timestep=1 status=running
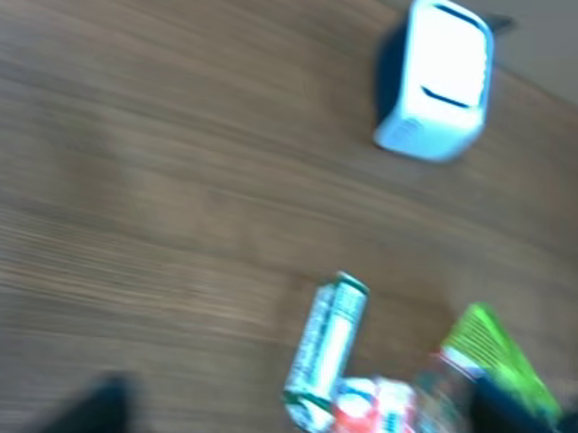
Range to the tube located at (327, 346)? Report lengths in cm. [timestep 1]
32.8 cm.
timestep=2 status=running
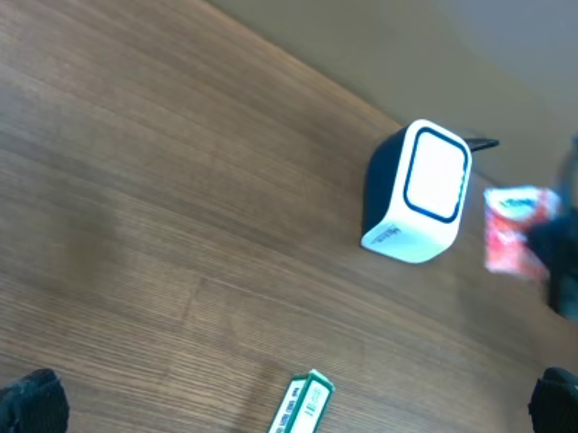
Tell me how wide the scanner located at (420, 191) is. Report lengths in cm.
10.6 cm.
